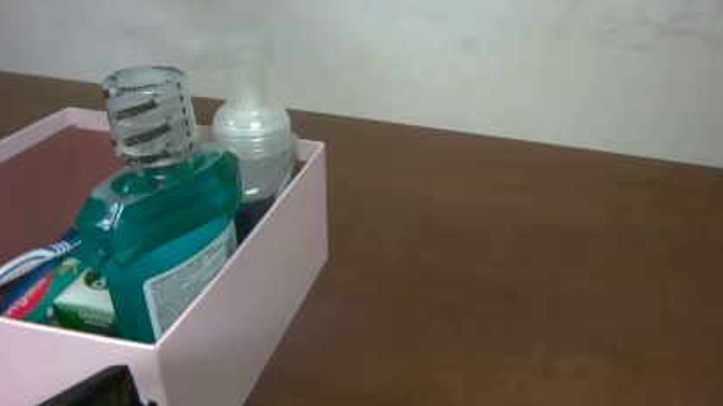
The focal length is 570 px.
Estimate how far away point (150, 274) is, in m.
0.236
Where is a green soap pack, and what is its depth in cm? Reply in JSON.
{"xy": [85, 306], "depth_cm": 32.4}
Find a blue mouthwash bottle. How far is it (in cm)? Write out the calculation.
Position in the image: (156, 223)
Edges: (89, 199), (236, 211)
Size in pixels = sqrt((236 - 89)^2 + (211 - 199)^2) = 147 px
True size ≈ 6.4 cm
Depth = focal length * true size / size in pixels = 570 * 6.4 / 147 = 24.8 cm
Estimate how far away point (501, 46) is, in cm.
58.8
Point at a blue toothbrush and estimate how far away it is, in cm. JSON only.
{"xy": [41, 256], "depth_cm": 36.7}
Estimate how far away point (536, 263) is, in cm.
42.6
